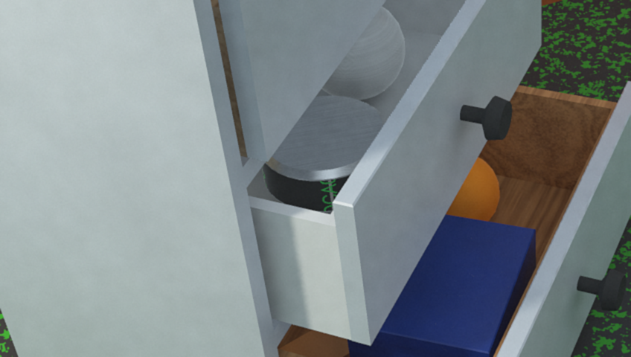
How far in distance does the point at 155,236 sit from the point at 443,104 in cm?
18.7

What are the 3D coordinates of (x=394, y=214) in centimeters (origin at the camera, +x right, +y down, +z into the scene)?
(4.4, 2.0, 76.1)

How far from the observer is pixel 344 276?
0.74 meters

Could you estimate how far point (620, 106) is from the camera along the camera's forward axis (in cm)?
93.8

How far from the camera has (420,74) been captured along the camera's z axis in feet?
2.57

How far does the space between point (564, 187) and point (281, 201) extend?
27.4cm

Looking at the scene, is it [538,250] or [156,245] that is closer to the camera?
[156,245]

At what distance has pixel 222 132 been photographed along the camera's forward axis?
2.232 feet

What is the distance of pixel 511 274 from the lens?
2.791ft

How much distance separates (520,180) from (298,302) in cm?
32.9

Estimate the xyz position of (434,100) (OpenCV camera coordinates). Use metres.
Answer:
(0.069, -0.045, 0.784)

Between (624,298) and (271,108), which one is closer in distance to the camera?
(271,108)

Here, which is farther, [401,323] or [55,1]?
[401,323]

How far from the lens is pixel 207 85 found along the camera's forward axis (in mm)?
660

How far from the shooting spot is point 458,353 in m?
0.81

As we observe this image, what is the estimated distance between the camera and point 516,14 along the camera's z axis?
2.953 feet

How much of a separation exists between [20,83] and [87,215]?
0.09 meters

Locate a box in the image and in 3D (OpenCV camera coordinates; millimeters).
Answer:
(458, 293), at (89, 71, 843)
